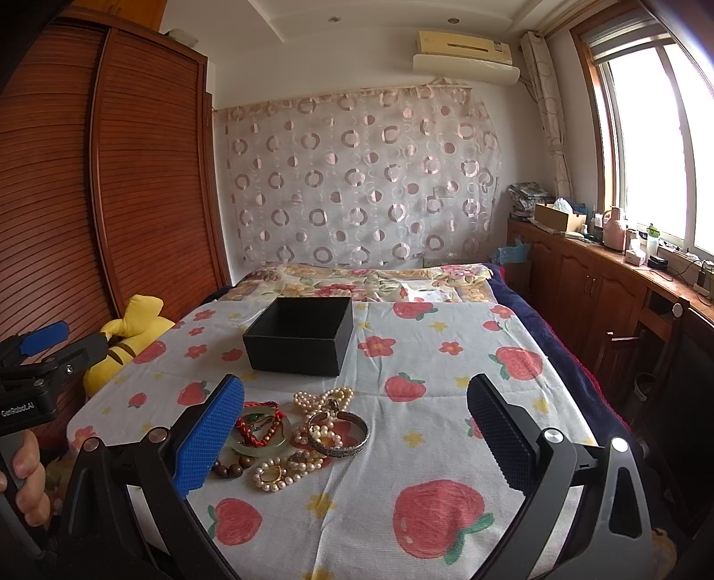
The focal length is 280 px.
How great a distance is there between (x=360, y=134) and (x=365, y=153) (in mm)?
164

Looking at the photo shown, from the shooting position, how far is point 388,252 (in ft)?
7.372

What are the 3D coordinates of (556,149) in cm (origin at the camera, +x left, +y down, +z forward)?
(-151.2, -114.1, 141.4)

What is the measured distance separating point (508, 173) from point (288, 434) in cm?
241.0

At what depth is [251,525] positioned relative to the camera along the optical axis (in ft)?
0.518

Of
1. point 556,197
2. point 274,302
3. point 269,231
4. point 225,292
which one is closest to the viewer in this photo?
point 274,302

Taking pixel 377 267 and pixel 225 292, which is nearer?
pixel 225 292

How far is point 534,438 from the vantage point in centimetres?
6.1

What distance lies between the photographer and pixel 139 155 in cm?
71.8

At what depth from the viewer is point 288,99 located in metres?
1.771

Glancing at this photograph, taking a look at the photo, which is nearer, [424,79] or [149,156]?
[149,156]

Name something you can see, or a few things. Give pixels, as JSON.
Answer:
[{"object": "silver bangle", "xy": [337, 432]}, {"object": "chair", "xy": [633, 352]}]

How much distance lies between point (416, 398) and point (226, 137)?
99.89 inches

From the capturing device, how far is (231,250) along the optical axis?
232.6cm

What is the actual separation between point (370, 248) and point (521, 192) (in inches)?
53.73

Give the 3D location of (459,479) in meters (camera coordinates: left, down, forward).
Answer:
(-0.092, 0.158, 0.192)

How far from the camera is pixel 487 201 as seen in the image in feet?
6.428

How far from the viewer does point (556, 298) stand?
4.558 ft
